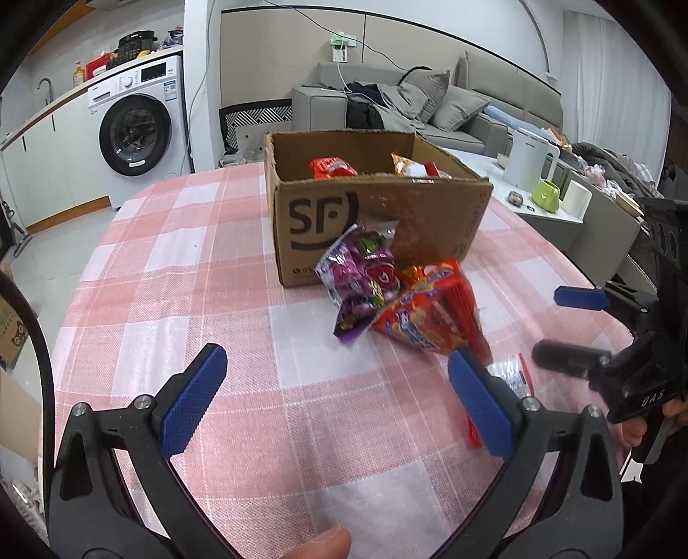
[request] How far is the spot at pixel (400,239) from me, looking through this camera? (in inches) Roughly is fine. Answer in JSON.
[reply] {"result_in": 11}
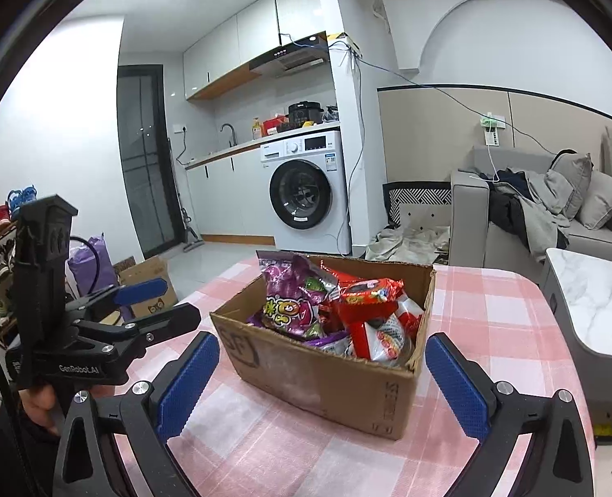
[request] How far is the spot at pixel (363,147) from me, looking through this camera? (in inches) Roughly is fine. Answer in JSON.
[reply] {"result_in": 65}
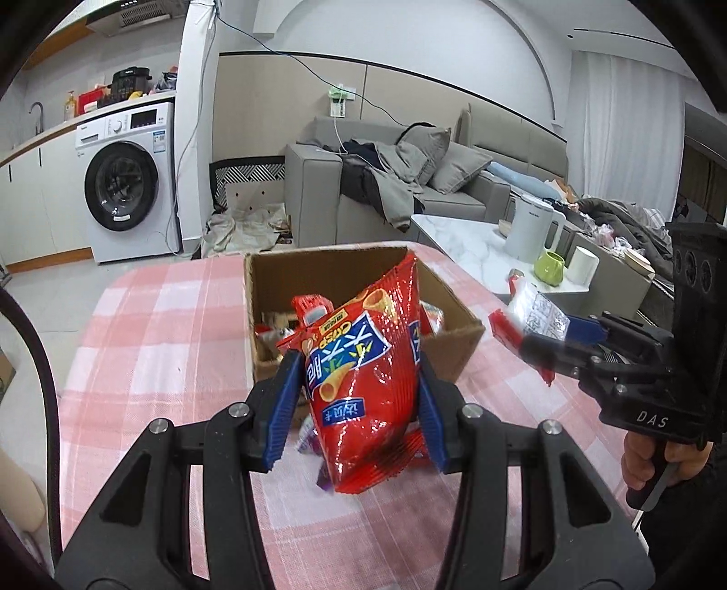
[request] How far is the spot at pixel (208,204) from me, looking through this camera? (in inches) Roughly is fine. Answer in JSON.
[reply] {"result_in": 78}
